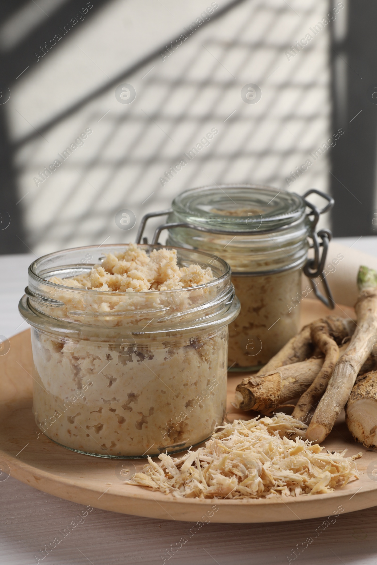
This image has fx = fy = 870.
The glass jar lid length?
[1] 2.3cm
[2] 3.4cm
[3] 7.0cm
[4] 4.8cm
3

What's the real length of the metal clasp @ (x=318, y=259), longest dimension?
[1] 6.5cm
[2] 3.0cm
1

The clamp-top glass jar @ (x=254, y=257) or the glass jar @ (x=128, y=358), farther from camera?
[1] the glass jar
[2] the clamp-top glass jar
2

